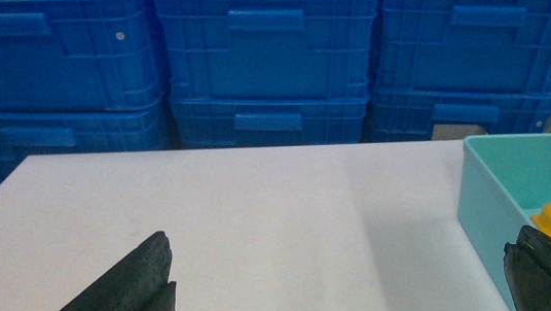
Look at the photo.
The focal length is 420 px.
I need to center on the blue box at 483,215. Shift left or right?
A. right
B. left
Answer:
A
What's the approach-axis offset to the blue box at 483,215 from the fingertips?
A. 36.4 centimetres
B. 23.7 centimetres
C. 55.9 centimetres
D. 15.4 centimetres
Answer:
B
